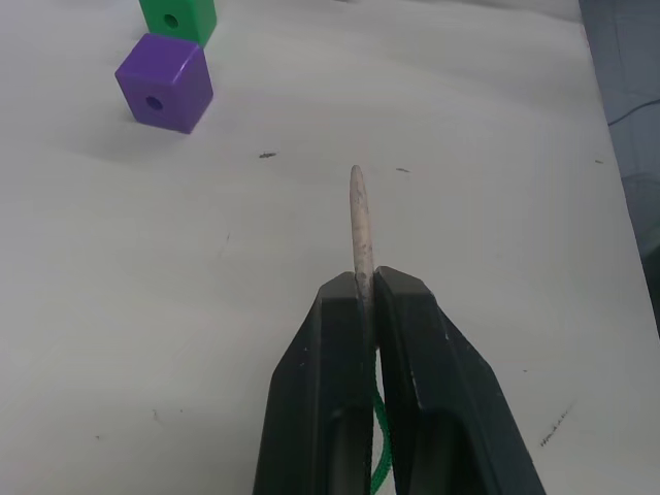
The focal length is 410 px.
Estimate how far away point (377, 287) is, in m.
0.088
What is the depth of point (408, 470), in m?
0.065
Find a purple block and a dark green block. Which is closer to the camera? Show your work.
Purple block: at (164, 84), depth ≈ 16.3 cm
Dark green block: at (176, 15), depth ≈ 20.1 cm
Depths: 16.3 < 20.1
Closer: purple block
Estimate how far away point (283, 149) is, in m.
0.186
